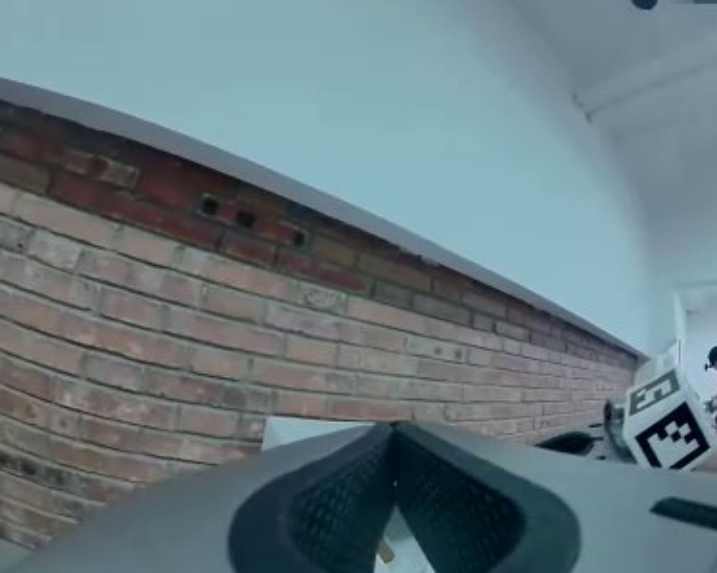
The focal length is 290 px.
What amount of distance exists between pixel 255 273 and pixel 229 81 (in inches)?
14.66

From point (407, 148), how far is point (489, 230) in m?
0.327

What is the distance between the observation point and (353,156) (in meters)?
0.560

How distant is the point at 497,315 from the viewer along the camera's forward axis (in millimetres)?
935

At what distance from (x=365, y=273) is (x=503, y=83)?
0.971 meters

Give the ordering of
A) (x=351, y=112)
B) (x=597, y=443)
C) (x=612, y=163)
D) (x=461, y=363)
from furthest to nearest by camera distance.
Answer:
(x=612, y=163), (x=461, y=363), (x=351, y=112), (x=597, y=443)

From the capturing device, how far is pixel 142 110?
375mm

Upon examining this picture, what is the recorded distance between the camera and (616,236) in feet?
4.708

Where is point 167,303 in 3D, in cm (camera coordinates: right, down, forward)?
(-36.0, 3.2, 50.1)

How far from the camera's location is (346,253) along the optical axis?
68.5 centimetres

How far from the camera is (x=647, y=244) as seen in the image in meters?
2.082

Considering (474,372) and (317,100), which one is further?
(474,372)

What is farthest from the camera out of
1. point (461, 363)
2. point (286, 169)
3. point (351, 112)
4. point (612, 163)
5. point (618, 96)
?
point (612, 163)

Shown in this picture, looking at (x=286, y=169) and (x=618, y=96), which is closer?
(x=286, y=169)

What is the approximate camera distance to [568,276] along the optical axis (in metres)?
0.992

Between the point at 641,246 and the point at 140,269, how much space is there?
3.247 meters

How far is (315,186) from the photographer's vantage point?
51.3 centimetres

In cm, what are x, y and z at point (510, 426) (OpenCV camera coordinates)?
(55.8, 52.5, 92.6)

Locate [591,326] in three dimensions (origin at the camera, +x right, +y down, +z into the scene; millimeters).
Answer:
(1118, 197, 1141)

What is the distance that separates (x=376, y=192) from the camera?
1.898 feet

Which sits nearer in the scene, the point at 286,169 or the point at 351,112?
the point at 286,169

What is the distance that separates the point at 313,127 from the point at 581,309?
4.062ft

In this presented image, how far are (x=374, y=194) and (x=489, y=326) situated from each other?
618 mm
